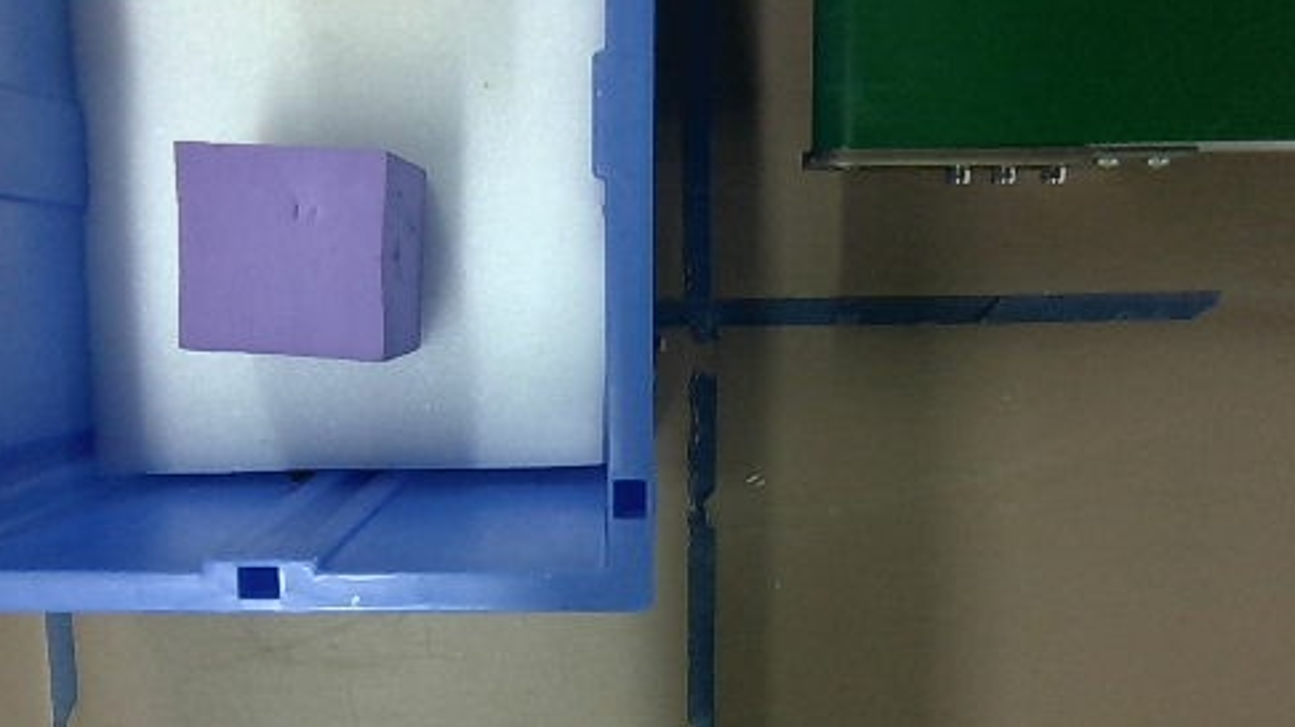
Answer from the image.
If the image were rotated a full 360 degrees, which side would the purple block at x=299, y=241 be on, right or left?

Left

Before grasping, the arm should get the purple block at x=299, y=241 into the image centre. Should the camera yaw left or right?

Left

